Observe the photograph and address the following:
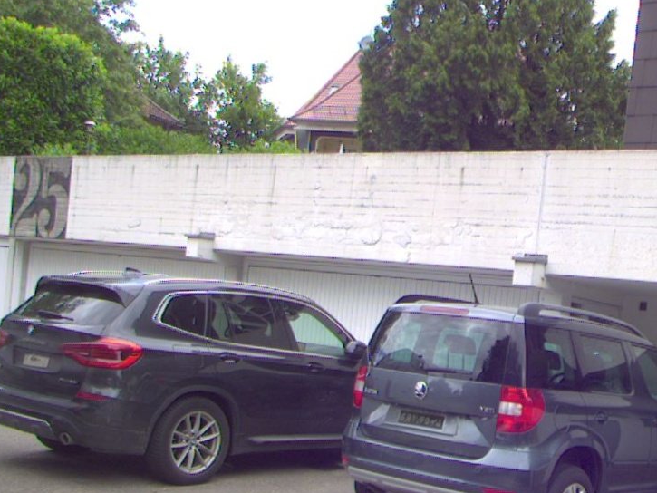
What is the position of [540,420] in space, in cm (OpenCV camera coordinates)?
(132, 103, 542)

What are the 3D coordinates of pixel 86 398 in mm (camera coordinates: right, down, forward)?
(-1774, 1112, 7081)

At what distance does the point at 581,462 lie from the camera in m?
5.99

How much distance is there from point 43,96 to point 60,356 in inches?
432

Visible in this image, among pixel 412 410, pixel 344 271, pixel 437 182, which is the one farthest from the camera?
pixel 344 271

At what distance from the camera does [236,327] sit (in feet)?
26.6

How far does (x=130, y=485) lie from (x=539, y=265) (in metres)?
4.71

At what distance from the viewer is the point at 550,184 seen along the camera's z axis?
32.0 feet

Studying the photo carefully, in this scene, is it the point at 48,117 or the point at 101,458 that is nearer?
the point at 101,458

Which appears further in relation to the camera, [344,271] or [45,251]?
[45,251]

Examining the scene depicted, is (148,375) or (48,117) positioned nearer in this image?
(148,375)

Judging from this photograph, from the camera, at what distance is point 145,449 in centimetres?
715

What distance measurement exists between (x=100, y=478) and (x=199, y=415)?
928 millimetres

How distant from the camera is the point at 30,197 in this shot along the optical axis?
16456mm

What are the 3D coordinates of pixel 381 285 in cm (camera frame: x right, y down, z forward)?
(72, 49, 1199)

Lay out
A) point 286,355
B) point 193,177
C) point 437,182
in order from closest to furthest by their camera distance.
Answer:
point 286,355 < point 437,182 < point 193,177

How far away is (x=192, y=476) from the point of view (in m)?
7.41

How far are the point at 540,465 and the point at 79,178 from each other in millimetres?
11718

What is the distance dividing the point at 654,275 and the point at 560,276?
109 cm

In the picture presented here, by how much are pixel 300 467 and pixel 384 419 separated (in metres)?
3.06

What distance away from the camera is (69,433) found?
705 centimetres

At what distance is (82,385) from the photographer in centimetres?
711

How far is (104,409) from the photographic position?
6988 millimetres
